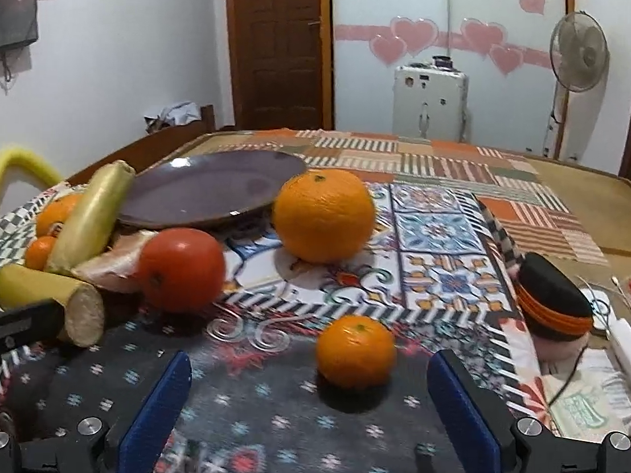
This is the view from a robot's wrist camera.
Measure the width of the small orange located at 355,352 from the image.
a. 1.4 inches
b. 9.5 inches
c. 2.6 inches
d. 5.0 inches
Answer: a
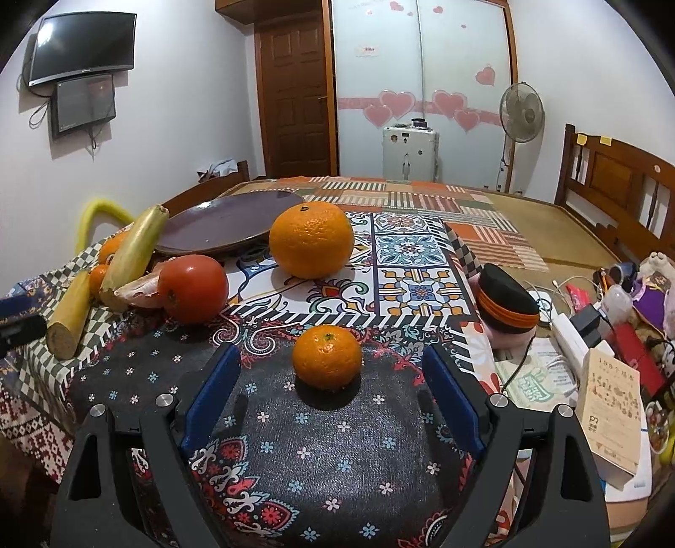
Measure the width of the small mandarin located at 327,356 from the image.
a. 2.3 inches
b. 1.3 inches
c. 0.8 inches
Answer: b
